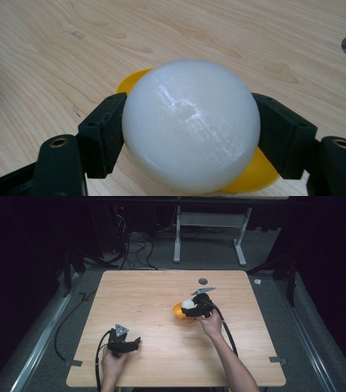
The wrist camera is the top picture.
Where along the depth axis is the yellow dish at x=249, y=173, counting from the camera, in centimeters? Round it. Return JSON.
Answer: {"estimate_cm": 11}
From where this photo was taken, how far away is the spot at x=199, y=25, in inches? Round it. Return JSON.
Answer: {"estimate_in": 10}
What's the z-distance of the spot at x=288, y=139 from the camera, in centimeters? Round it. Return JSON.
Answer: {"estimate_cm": 7}
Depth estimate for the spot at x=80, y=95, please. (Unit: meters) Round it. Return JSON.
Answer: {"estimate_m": 0.21}
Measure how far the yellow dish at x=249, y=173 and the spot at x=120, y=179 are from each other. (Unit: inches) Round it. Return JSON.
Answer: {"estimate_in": 4}
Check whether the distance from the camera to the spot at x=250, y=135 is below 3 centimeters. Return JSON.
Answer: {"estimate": false}
